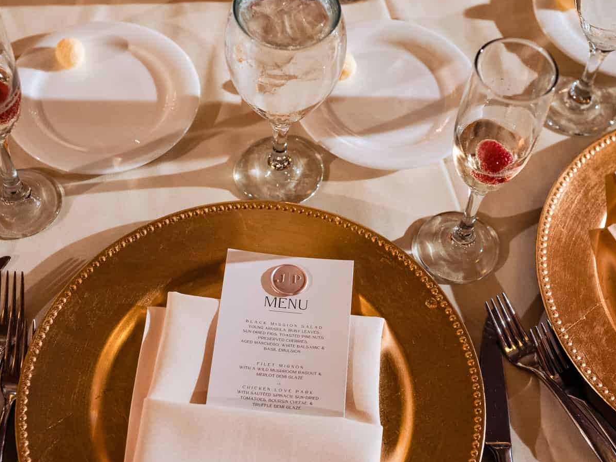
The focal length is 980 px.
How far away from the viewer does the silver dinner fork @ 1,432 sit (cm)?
67.2

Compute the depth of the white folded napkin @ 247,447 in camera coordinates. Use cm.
65.1

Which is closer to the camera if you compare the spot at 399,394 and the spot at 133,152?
spot at 399,394

